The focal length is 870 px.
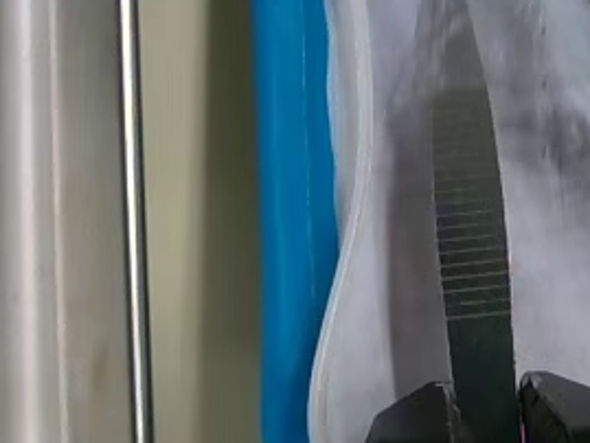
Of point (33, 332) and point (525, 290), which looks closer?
point (525, 290)

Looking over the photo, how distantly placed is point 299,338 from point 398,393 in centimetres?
1.7

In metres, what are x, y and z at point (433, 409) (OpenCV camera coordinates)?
(0.014, 0.019, 0.086)

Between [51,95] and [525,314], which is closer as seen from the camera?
[525,314]

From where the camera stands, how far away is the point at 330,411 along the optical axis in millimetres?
123

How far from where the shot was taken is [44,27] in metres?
0.156

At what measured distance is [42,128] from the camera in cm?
15.3

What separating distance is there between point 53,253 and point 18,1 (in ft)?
0.145

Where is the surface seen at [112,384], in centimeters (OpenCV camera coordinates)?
(-2.9, 2.6, 14.0)

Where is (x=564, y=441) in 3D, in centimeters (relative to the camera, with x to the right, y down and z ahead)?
(2.5, 2.0, 7.5)

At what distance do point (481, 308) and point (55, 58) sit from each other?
0.092 metres

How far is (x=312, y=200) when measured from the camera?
0.132m

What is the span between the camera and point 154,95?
5.83 inches

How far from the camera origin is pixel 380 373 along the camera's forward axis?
0.123m

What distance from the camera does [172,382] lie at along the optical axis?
0.453 feet

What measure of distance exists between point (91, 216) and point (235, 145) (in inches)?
1.06

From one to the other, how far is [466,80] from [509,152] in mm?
13

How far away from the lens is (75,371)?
14.3 cm

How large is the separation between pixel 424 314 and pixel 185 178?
0.153 feet

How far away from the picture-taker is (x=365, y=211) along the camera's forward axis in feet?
0.422
